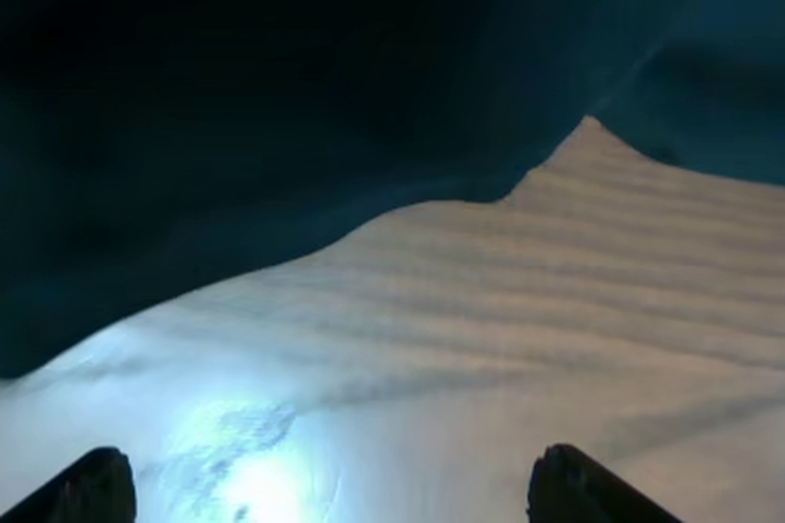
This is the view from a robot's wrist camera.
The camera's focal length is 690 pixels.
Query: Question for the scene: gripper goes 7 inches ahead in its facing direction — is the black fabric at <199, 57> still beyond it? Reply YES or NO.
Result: NO
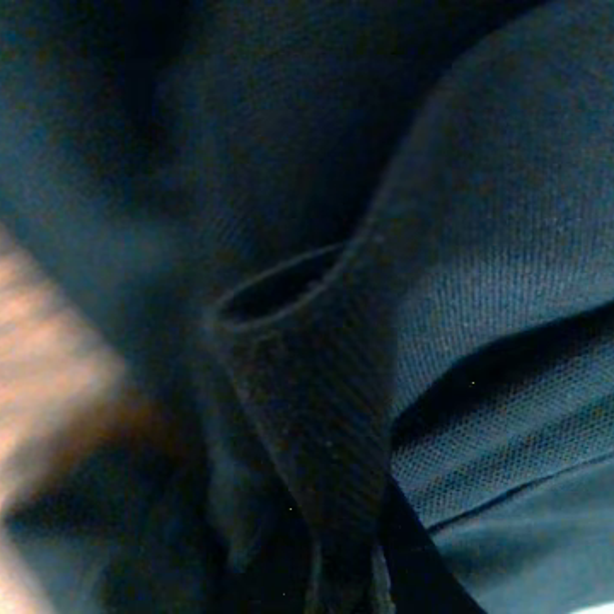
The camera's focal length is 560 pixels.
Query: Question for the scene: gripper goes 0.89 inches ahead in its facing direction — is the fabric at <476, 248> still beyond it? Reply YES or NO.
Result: YES
